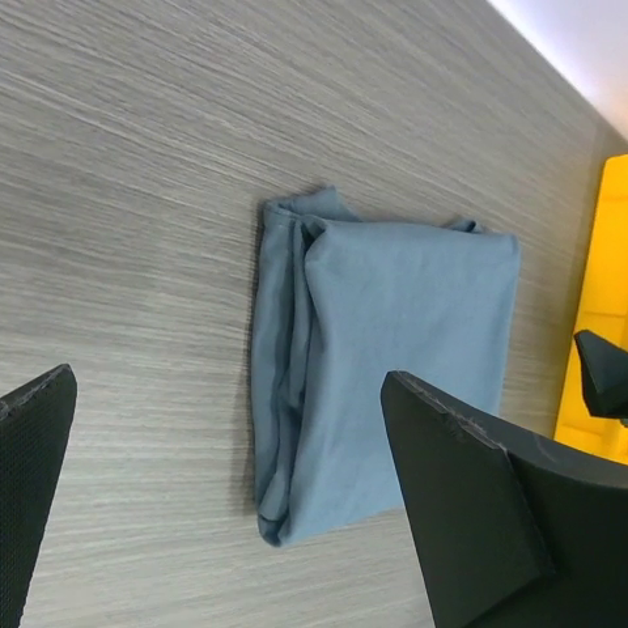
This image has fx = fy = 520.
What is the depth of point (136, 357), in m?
0.272
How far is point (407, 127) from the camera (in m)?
0.371
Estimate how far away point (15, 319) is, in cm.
23.6
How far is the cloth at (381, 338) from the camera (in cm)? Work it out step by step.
Real size ≈ 18.9 cm
Edges: (366, 516), (392, 222)
Apparent size = √((392 - 366)² + (516 - 222)²) = 295 px
Depth = focal length · real size / apparent size = 520 · 18.9 / 295 = 33.3 cm
